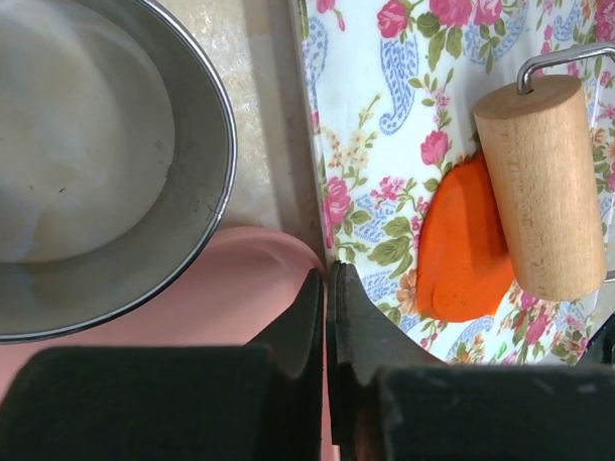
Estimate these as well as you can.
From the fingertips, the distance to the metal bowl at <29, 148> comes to 9.3 cm.
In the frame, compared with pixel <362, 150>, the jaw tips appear lower.
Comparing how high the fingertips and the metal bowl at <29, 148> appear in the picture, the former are lower.
